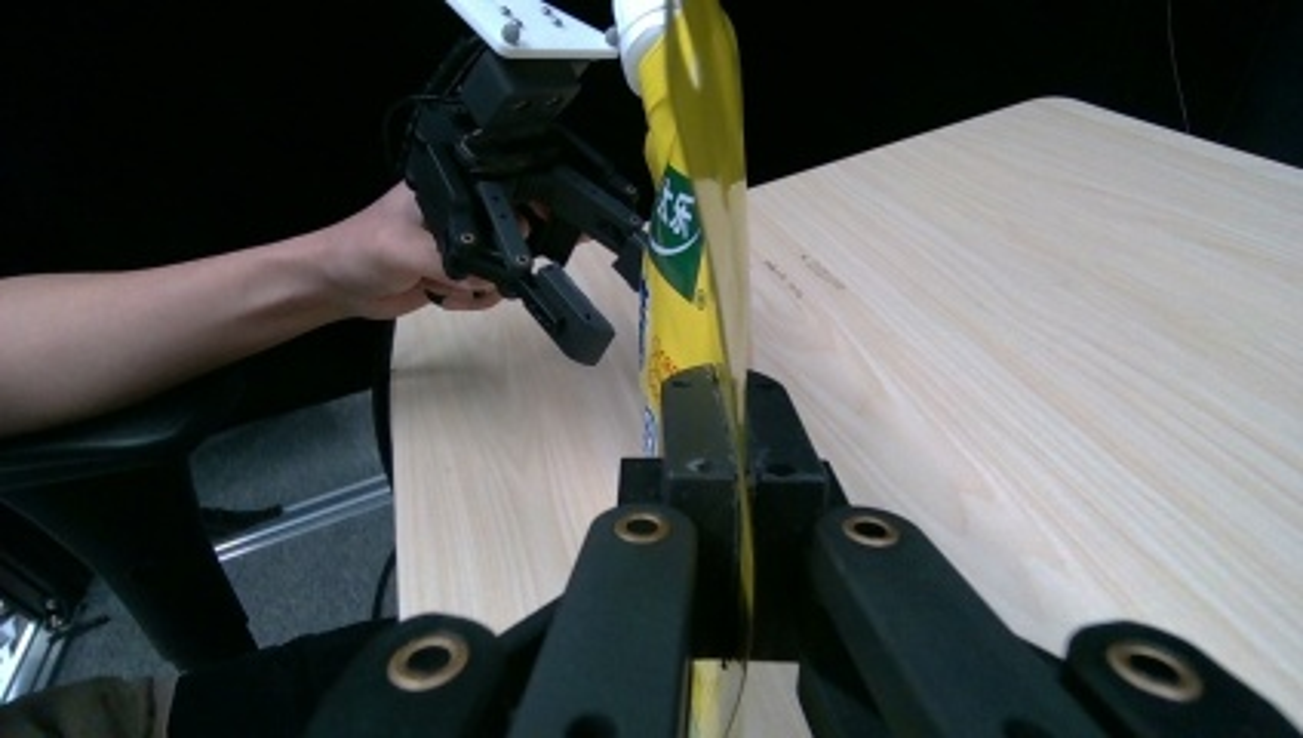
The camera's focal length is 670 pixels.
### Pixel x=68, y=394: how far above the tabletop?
approximately 70 millimeters

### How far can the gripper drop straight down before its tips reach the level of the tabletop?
approximately 171 millimeters

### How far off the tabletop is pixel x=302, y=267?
approximately 101 millimeters

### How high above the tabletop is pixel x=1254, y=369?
approximately 0 millimeters

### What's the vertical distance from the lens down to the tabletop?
approximately 248 millimeters

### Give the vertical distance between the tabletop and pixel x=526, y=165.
approximately 138 millimeters

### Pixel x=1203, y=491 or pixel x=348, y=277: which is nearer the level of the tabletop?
pixel x=1203, y=491

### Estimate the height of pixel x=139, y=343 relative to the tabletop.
approximately 84 millimeters

